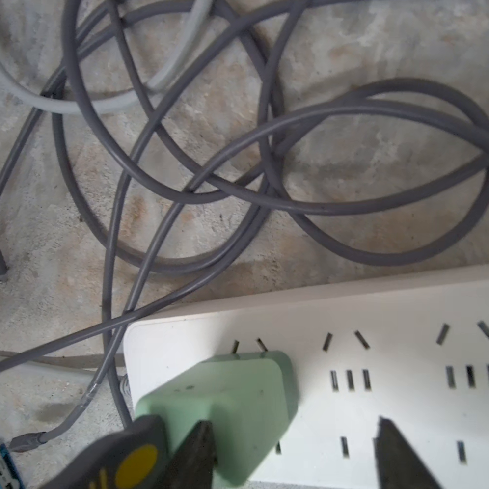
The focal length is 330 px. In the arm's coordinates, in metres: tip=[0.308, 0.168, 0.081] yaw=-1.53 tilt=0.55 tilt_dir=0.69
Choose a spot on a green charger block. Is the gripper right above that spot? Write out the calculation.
Green charger block: at (236, 391)
Where the gripper would land: (324, 379)
Error right in the picture: about -0.018 m
Error up in the picture: about 0.009 m (as if seen from straight overhead; perspective puts the point's pixel below the landing spot)
Picture right, in the arm's axes = (cos(yaw), sin(yaw)) = (cos(-1.53), sin(-1.53)) = (0.041, -0.999)
Picture up, in the arm's axes = (-sin(yaw), cos(yaw)) = (0.999, 0.041)
Move = error right * picture right + error up * picture up = -0.018 * (0.041, -0.999) + 0.009 * (0.999, 0.041) = (0.008, 0.018) m
Goal = tip + move = (0.308, 0.168) + (0.008, 0.018) = (0.316, 0.186) m
Distance to move = sqrt(0.008^2 + 0.018^2) = 0.01970 m
Lined up (within 0.02 m)? 0.01970 < 0.02, so yes
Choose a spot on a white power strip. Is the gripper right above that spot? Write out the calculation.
White power strip: at (459, 352)
Where the gripper would land: (324, 379)
Error right in the picture: about 0.049 m
Error up in the picture: about 0.016 m
Picture right, in the arm's axes = (cos(yaw), sin(yaw)) = (cos(-1.53), sin(-1.53)) = (0.041, -0.999)
Picture up, in the arm's axes = (-sin(yaw), cos(yaw)) = (0.999, 0.041)
Move = error right * picture right + error up * picture up = 0.049 * (0.041, -0.999) + 0.016 * (0.999, 0.041) = (0.018, -0.048) m
Goal = tip + move = (0.308, 0.168) + (0.018, -0.048) = (0.326, 0.120) m
Distance to move = sqrt(0.018^2 + (-0.048)^2) = 0.051 m
Lined up (within 0.02 m)? 0.051 >= 0.02, so no
